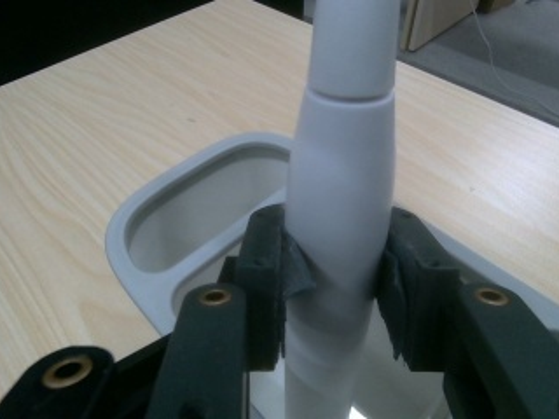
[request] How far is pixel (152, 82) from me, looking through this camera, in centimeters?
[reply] About 37.5 centimeters from the camera.
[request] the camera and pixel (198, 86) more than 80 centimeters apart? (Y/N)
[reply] N
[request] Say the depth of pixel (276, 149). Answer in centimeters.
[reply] 14.5 centimeters, roughly.
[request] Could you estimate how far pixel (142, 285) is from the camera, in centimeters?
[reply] Estimated at 10.8 centimeters.
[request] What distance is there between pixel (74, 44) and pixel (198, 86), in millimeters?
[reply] Estimated: 267 millimeters.
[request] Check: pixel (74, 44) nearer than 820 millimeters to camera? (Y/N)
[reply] Y
